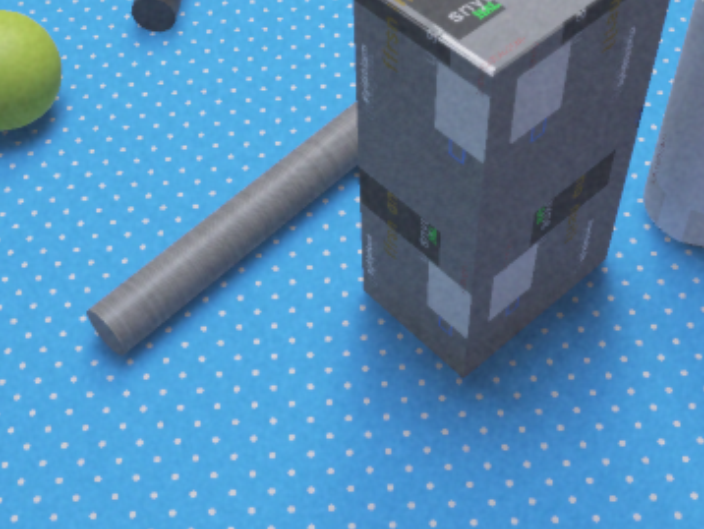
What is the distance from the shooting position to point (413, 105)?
14.98 inches

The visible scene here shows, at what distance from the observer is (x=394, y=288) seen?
479 mm

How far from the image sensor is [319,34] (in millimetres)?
611

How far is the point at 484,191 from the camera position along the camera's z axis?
1.251 ft
